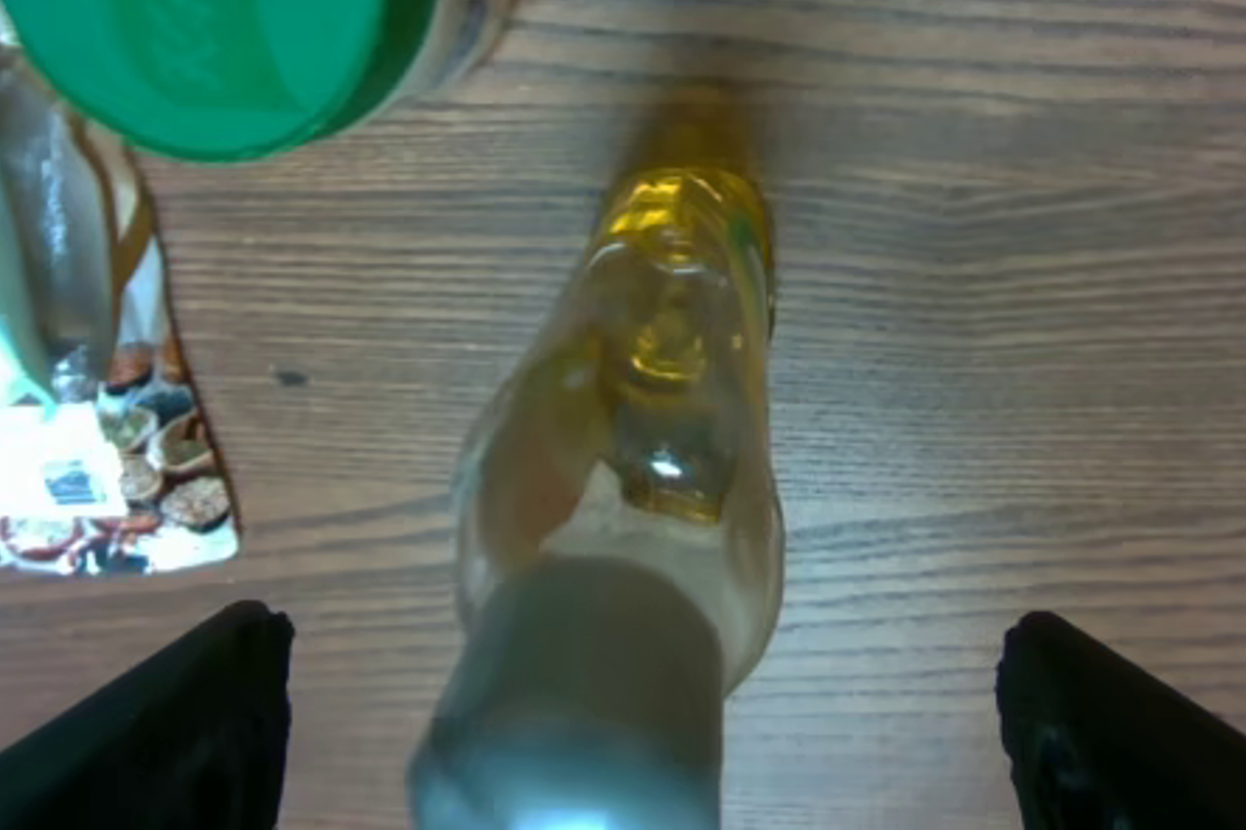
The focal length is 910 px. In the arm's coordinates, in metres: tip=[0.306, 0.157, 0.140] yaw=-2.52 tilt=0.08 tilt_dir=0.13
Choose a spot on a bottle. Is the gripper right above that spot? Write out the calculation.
Bottle: at (621, 536)
Spot straight below the gripper: (663, 654)
Error right in the picture ≈ -0.006 m
Error up in the picture ≈ 0.008 m
Picture right, in the arm's axes = (cos(yaw), sin(yaw)) = (cos(-2.52), sin(-2.52)) = (-0.813, -0.582)
Picture up, in the arm's axes = (-sin(yaw), cos(yaw)) = (0.582, -0.813)
Move = error right × picture right + error up × picture up = -0.006 × (-0.813, -0.582) + 0.008 × (0.582, -0.813) = (0.010, -0.003) m
Goal = tip + move = (0.306, 0.157) + (0.010, -0.003) = (0.316, 0.154) m
Length of the move = √(0.010² + (-0.003)²) = 0.010 m
Lined up (within 0.02 m)? 0.010 < 0.02, so yes
